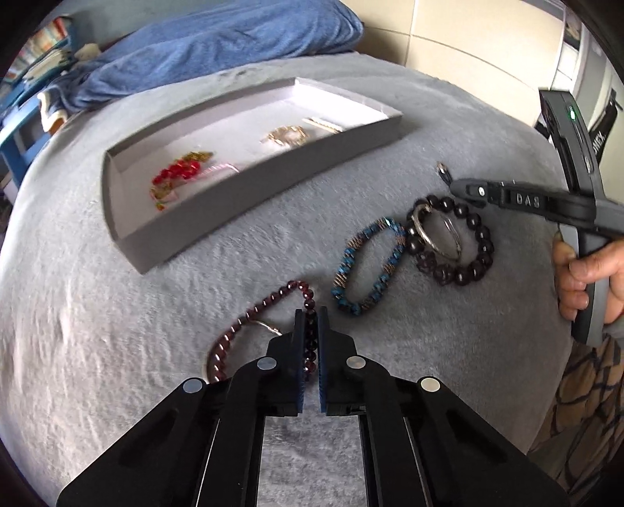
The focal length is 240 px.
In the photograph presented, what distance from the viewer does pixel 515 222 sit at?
0.572 feet

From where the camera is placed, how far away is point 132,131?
287 mm

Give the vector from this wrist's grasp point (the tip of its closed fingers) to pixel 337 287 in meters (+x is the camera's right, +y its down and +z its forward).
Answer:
(0.014, -0.019, 0.002)

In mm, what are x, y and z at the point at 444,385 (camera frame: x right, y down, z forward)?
(43, 42, 62)

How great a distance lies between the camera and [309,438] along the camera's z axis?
0.086m

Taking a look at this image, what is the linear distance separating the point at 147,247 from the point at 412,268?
164mm

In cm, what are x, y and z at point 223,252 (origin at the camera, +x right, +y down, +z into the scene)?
(-5.7, -0.3, 14.6)

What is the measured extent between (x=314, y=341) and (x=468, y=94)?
0.817 metres

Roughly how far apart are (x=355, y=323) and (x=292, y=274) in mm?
46

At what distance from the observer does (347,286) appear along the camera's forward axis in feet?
0.443

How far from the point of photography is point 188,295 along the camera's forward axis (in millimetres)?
127

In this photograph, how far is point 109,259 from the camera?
139 millimetres

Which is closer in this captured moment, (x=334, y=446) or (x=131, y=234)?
(x=334, y=446)

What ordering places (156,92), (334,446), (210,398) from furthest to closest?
(156,92) > (334,446) > (210,398)

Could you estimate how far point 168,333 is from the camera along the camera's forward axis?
113 millimetres

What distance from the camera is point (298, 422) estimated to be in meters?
0.091

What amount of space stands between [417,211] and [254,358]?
142 millimetres

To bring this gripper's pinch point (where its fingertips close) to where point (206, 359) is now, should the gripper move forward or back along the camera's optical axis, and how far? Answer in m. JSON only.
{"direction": "back", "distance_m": 0.023}

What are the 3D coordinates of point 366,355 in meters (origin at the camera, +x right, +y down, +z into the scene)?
(0.027, 0.049, 0.111)

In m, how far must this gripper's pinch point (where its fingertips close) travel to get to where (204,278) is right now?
0.069

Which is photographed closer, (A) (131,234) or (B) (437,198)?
(A) (131,234)

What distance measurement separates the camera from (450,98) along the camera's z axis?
43.6cm

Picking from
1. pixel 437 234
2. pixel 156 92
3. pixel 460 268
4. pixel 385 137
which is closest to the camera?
pixel 460 268

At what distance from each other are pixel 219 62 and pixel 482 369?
1033 millimetres

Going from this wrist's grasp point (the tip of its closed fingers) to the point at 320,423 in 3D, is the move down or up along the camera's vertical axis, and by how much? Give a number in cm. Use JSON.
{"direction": "down", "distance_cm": 4.1}

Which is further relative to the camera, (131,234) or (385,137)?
(385,137)

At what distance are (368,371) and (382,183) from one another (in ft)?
0.538
